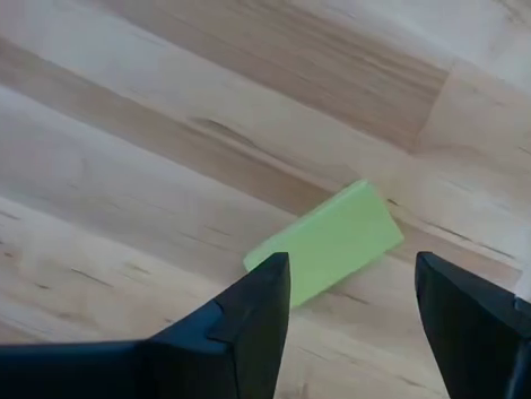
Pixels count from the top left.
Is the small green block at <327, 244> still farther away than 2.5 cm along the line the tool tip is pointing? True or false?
true
